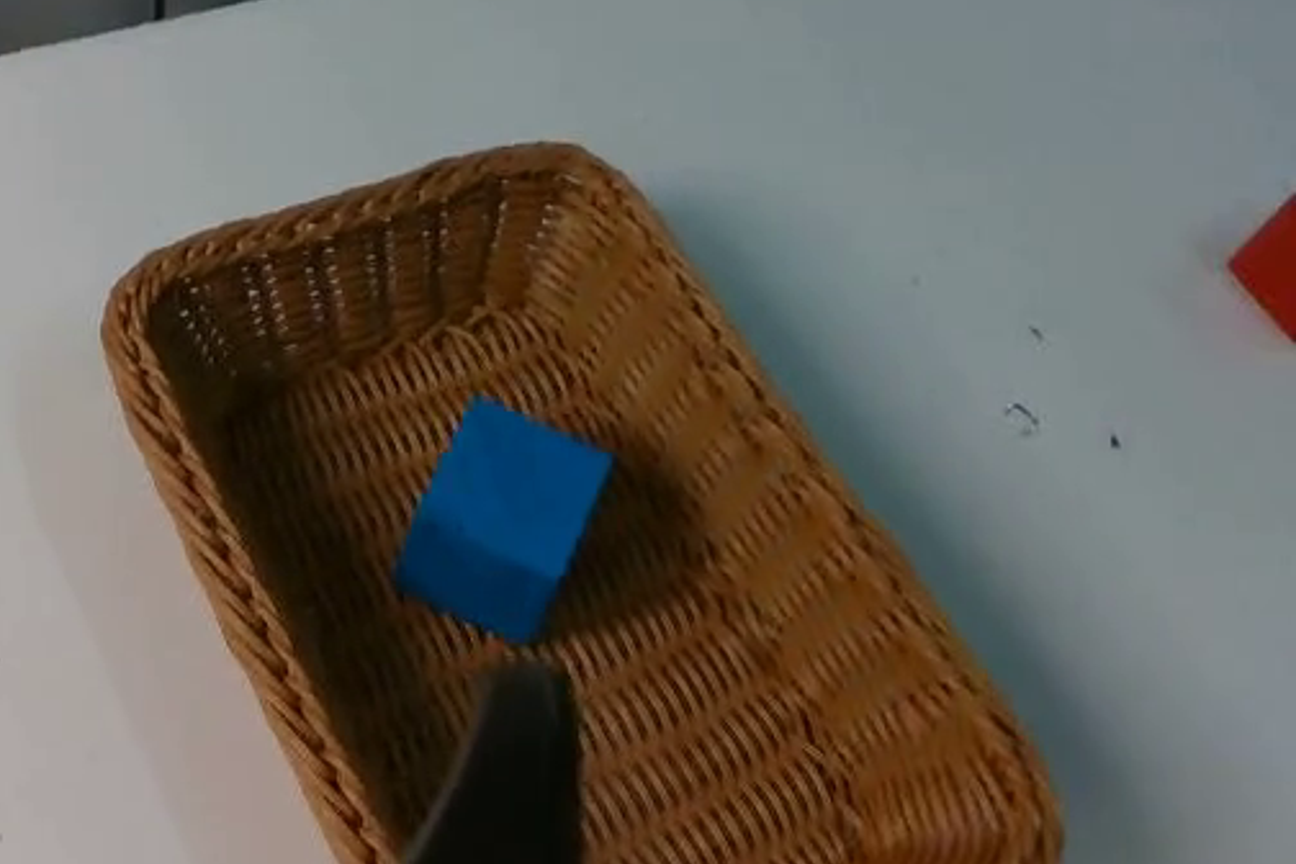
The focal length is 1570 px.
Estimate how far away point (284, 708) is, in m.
0.443
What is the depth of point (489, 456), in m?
0.499
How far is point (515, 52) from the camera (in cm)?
69.4
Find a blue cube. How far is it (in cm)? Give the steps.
Pixel: (500, 525)
Endpoints: (458, 615), (542, 424)
Apparent size = √((542 - 458)² + (615 - 424)²) = 209 px
Actual size ≈ 7.0 cm
Distance = focal length · actual size / apparent size = 1570 · 7.0 / 209 = 52.6 cm
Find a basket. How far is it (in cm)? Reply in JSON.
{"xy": [795, 739], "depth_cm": 52.2}
